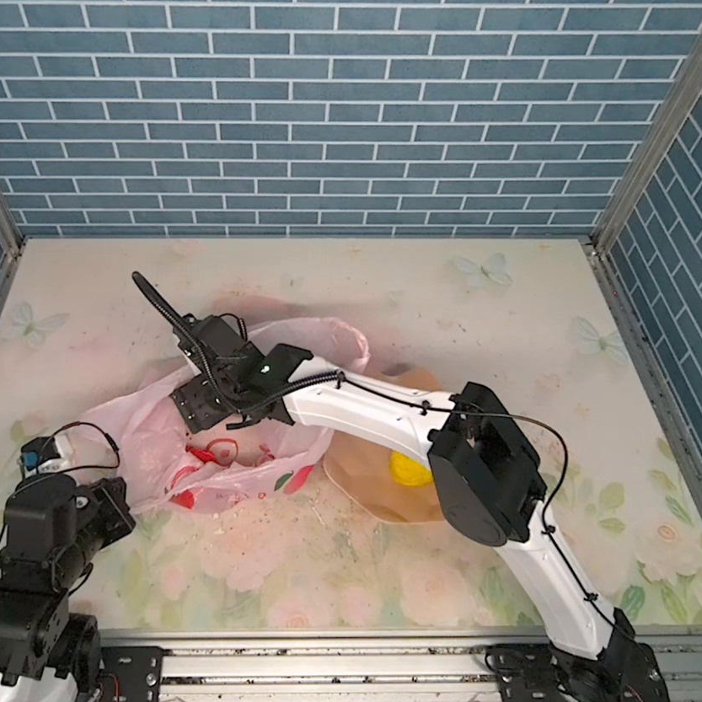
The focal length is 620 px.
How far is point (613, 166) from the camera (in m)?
1.142
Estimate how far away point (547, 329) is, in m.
1.109
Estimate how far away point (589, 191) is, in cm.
119.3
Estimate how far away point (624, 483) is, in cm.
92.1
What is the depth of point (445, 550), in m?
0.857
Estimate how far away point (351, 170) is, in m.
1.146
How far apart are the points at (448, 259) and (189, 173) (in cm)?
52.7
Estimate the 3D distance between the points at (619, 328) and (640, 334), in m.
0.060
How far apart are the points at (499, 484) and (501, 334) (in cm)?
57.5
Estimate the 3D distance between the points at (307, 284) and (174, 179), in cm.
31.8
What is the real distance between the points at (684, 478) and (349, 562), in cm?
52.8
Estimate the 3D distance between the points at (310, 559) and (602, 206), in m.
0.880
